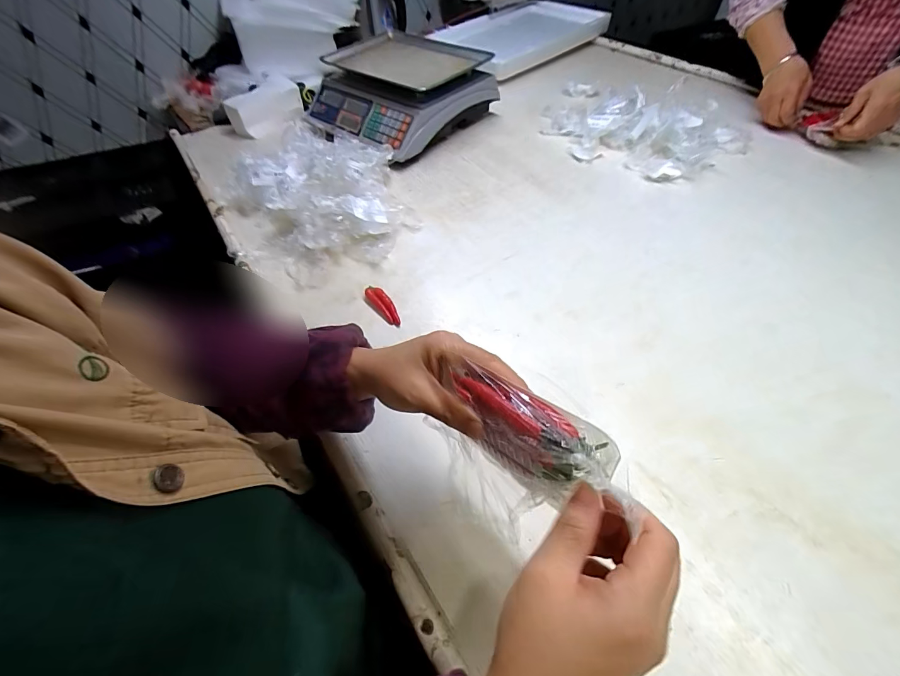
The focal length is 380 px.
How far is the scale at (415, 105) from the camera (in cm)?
89.0
